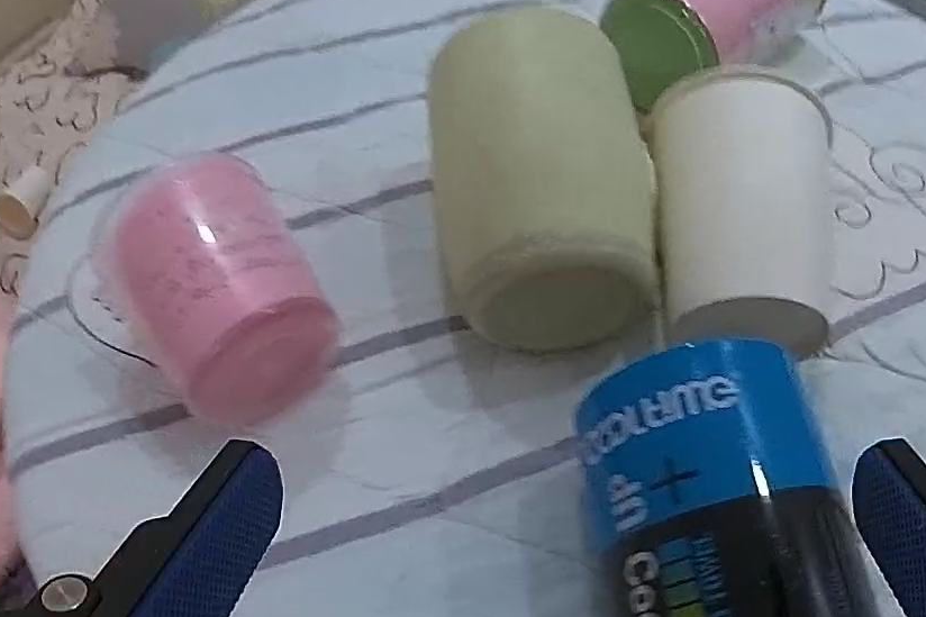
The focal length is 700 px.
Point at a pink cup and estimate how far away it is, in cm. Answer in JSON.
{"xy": [199, 254], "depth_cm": 18.0}
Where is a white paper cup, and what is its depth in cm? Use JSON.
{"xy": [743, 137], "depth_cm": 21.9}
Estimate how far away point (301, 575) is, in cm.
17.0
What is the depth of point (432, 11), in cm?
37.3
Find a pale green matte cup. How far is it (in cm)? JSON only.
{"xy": [543, 169], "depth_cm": 20.3}
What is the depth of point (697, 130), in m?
0.23
